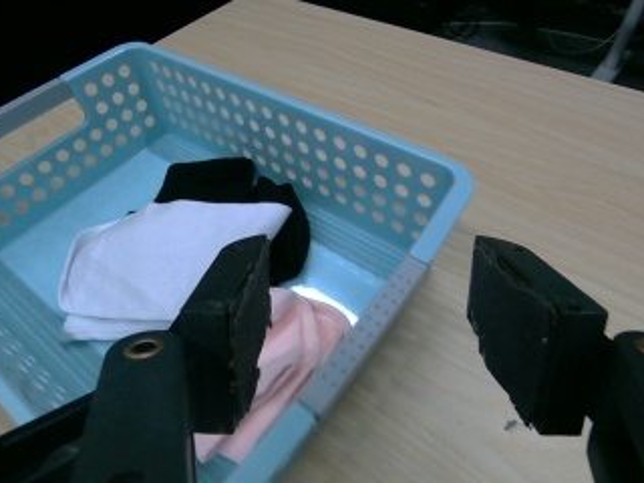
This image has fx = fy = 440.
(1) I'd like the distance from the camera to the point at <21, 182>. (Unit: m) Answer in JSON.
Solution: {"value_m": 0.318}
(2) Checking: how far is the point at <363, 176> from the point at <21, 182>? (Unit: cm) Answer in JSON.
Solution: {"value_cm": 24.7}
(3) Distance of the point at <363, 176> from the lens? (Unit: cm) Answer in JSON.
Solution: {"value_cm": 27.1}
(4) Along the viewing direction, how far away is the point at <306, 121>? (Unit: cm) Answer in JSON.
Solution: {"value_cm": 27.2}
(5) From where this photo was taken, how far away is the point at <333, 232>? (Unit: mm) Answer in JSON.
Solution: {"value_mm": 308}
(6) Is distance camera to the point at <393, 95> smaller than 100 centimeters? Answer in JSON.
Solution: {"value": true}
